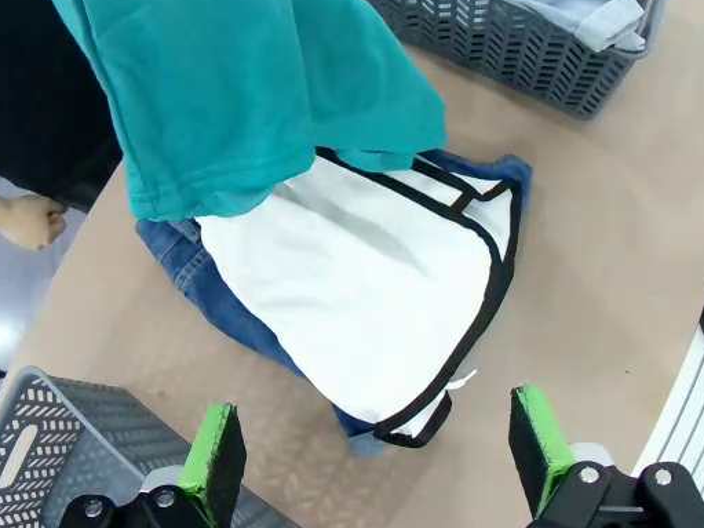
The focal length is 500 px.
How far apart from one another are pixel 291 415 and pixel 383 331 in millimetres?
123

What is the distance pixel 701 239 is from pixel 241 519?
18.78 inches

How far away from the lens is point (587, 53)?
1.103 ft

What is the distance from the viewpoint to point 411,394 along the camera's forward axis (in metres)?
0.342

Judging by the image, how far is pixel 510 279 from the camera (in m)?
0.380

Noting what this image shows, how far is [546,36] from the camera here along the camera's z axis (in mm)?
349

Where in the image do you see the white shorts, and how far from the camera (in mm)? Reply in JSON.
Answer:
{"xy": [361, 286], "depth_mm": 376}

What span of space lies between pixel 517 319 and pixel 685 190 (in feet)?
0.725

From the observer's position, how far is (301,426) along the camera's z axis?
0.412 meters

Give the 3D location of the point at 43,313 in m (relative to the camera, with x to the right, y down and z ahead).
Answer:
(-0.337, 0.057, 0.470)

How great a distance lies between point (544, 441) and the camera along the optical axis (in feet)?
0.340

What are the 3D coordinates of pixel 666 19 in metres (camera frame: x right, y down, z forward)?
(0.369, -0.284, 0.451)

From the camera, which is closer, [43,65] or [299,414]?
[299,414]

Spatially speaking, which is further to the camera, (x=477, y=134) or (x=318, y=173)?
(x=477, y=134)

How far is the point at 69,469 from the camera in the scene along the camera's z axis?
1.382 ft

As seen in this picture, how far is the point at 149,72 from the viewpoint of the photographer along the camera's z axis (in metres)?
0.153

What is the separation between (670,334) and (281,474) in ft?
1.211

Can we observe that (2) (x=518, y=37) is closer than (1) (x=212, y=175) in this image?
No
